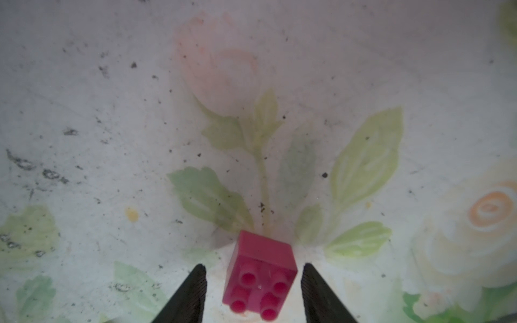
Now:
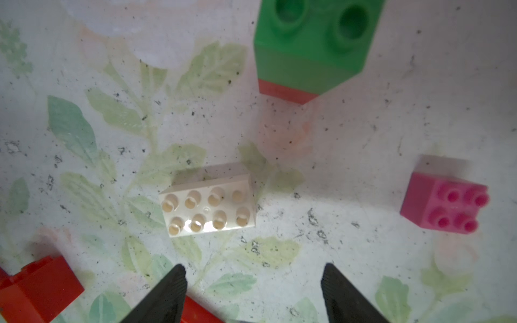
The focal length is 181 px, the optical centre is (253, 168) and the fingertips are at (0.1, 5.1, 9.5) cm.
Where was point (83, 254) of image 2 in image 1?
out of view
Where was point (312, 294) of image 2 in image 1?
[116, 254]
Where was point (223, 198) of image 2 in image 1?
out of view
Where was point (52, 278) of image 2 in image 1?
out of view
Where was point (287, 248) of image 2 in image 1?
[37, 218]
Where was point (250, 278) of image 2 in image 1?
[42, 279]
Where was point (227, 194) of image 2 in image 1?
out of view
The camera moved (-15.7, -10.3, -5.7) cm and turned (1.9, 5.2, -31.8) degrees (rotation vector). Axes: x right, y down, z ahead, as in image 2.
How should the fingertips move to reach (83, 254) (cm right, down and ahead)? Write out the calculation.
Same point in image 1: out of view, so can't triangulate
Estimated depth ≈ 16.2 cm
Right of the camera ≈ -15.3 cm
Down from the camera ≈ 7.2 cm
From the fingertips = (right, down, depth) - fingertips = (-15.3, 7.2, 16.2) - (0.1, 5.1, 9.5) = (-15.4, 2.1, 6.7) cm
Would the fingertips close on that exact spot? no
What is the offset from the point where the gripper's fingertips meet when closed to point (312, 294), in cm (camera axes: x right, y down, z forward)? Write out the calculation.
Same point in image 1: (116, 254)
Lens distortion: small
Without the rotation = (116, 254) rotated by (-1.9, -5.2, 31.8) degrees = (57, 170)
Disparity in x = 57 - 312 = -255 px
Pixels from centre = 57 - 253 = -196 px
Depth = (focal length * move right - pixels from centre * move ahead) / disparity = (181 * (-15.7) - (-196) * (-5.7)) / (-255) = (-2841.7 - 1117.2) / (-255) = -3958.9 / (-255) = 15.5 cm
Right of the camera ≈ 5.1 cm
Down from the camera ≈ 10.1 cm
From the fingertips = (right, down, depth) - fingertips = (5.1, 10.1, 15.5) - (0.1, 5.1, 9.5) = (5.0, 5.0, 6.0) cm
Would the fingertips close on that exact spot? no
